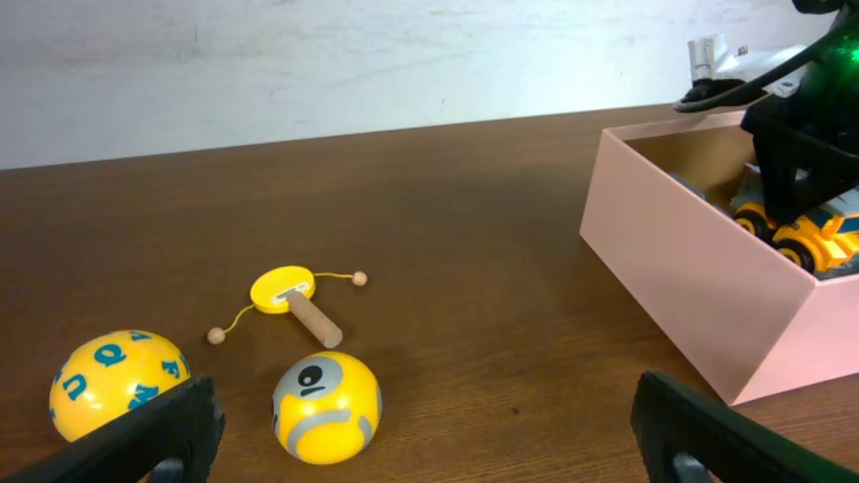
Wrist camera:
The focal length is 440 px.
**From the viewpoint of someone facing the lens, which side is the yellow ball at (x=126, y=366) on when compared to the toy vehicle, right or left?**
Right

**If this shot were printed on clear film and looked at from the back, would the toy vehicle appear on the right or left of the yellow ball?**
Left

